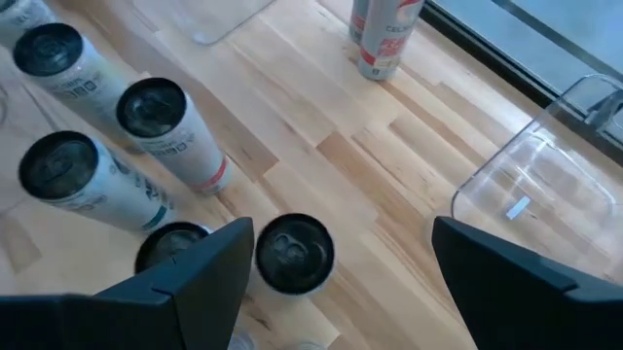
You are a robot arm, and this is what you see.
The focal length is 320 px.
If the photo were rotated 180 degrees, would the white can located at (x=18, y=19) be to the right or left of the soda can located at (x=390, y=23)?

right

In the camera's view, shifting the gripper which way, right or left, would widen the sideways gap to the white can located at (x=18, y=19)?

right

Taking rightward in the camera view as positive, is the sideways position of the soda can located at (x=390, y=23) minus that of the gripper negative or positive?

positive

